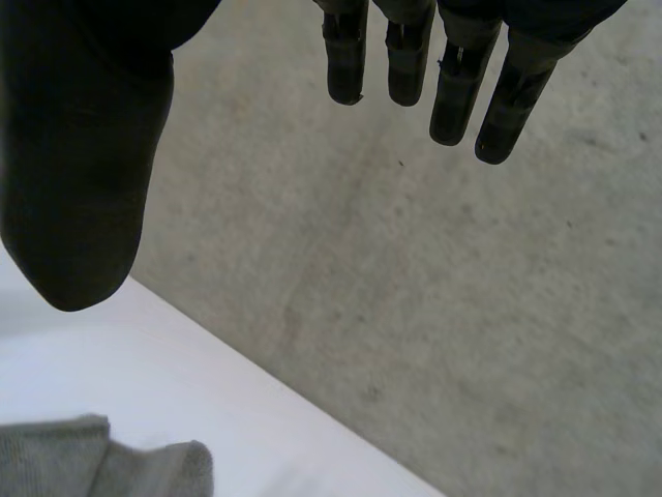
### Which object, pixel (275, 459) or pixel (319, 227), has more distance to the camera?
pixel (319, 227)

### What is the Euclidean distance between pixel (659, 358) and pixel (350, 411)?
44.3 cm

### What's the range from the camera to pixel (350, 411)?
66.9 cm

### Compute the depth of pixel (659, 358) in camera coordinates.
53.9 cm

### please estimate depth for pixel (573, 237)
57.9 cm

